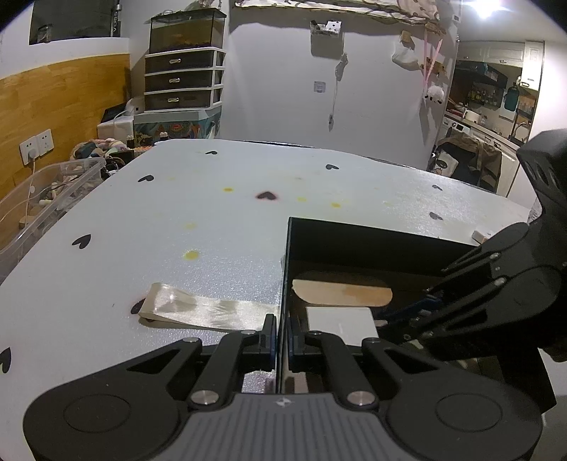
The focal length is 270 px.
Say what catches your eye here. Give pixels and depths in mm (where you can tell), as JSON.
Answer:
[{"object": "white charger", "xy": [340, 319], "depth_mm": 179}, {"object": "black open box", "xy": [354, 244], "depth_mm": 223}, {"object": "clear plastic bin", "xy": [46, 198]}, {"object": "table", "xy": [212, 212], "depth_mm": 338}, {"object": "shiny cream strip", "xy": [205, 308], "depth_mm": 217}]

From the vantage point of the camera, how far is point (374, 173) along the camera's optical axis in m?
0.523

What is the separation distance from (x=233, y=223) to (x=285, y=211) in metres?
0.076

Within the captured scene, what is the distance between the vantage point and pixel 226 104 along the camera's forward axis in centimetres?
115.4

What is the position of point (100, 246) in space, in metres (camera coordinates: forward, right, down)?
(0.264, -0.220, -0.016)

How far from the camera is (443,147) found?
1133 mm

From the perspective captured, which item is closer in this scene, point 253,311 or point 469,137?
point 253,311

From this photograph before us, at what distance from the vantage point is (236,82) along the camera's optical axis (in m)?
1.083

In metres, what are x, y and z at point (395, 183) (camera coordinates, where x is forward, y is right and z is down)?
(0.499, 0.233, -0.158)

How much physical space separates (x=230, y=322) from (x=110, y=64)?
143.1 centimetres

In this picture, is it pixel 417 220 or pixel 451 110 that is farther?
pixel 451 110

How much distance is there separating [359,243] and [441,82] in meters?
1.350

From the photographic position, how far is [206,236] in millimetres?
297

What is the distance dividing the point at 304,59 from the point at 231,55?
35.4 cm

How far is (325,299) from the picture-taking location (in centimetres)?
20.7

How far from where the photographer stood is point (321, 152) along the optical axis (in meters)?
0.586

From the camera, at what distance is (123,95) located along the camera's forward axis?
1015 mm

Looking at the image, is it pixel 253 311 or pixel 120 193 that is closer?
pixel 253 311
